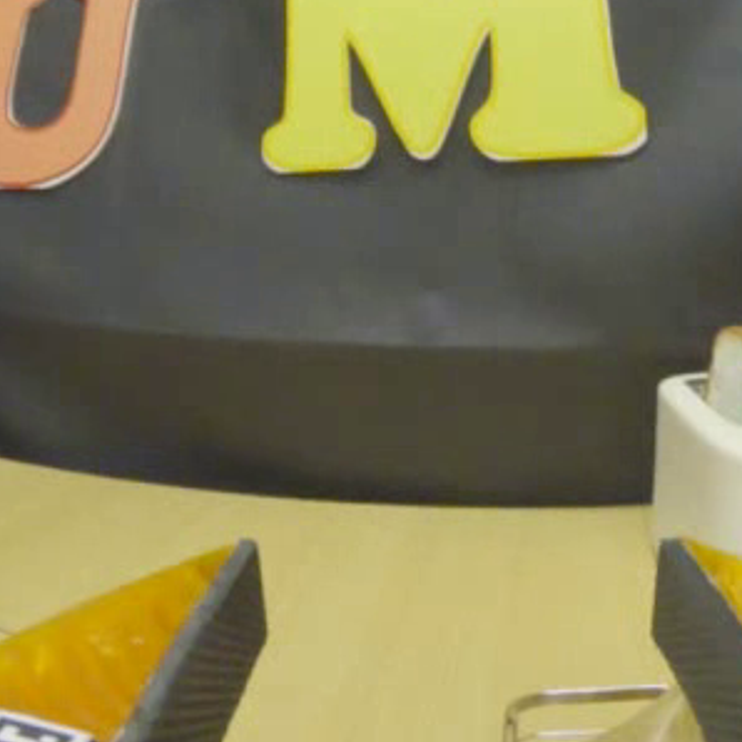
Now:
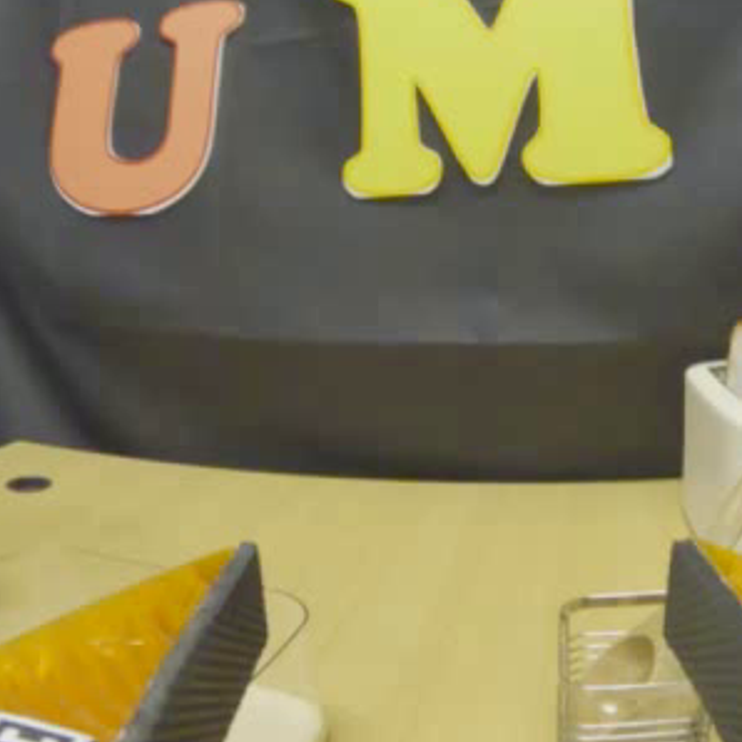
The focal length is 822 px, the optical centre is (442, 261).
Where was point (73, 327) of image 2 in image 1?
out of view
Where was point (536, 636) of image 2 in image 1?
[479, 696]
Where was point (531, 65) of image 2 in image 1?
[484, 21]
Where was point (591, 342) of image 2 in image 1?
[547, 346]
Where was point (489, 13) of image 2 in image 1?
out of view
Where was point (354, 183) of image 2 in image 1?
[275, 154]
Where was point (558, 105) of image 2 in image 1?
[515, 67]
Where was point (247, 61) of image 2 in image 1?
[163, 16]
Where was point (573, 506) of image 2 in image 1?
[524, 535]
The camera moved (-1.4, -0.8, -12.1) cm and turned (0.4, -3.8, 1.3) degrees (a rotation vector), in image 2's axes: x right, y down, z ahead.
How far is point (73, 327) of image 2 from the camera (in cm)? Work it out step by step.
Same point in image 1: out of view, so can't triangulate
Depth by eye: about 102.1 cm
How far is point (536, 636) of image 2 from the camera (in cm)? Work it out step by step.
Same point in image 1: (479, 696)
Lens distortion: too large to triangulate
Depth by eye: about 48.5 cm
